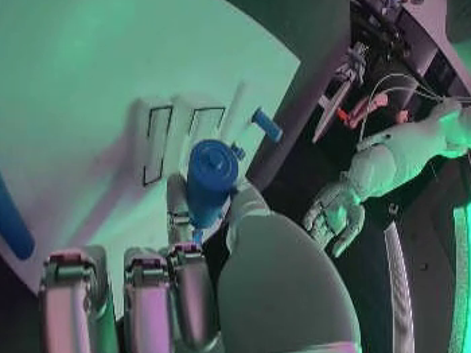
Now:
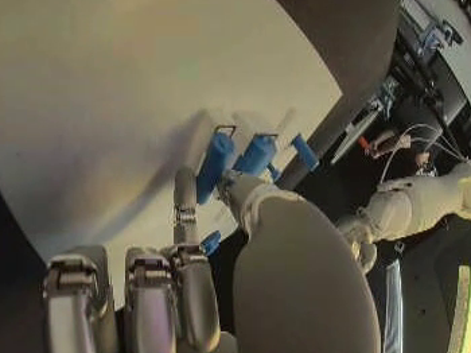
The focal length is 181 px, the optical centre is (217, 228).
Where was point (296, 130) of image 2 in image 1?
[255, 104]
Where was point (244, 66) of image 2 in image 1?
[171, 48]
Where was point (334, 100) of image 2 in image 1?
[293, 70]
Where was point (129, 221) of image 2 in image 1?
[94, 223]
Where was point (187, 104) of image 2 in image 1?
[122, 96]
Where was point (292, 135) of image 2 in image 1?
[251, 110]
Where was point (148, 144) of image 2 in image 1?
[93, 142]
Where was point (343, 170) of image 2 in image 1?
[326, 146]
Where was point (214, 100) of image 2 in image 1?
[149, 87]
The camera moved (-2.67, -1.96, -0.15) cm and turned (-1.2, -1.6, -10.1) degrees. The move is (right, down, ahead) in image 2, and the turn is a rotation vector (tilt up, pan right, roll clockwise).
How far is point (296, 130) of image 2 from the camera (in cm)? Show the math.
Same point in image 1: (255, 104)
Lens distortion: too large to triangulate
Depth by eye ≈ 22.5 cm
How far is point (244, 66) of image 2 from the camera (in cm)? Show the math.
Same point in image 1: (171, 48)
Lens distortion: too large to triangulate
Depth by eye ≈ 9.5 cm
